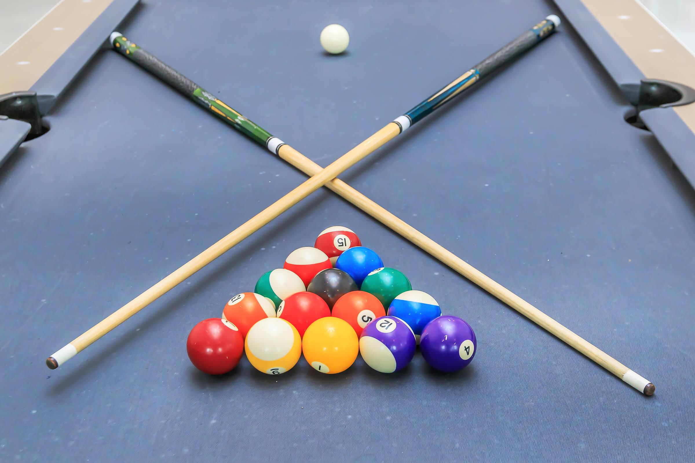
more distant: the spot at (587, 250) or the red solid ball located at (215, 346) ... spot at (587, 250)
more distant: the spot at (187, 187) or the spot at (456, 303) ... spot at (187, 187)
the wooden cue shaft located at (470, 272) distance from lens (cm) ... 100
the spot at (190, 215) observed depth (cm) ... 112
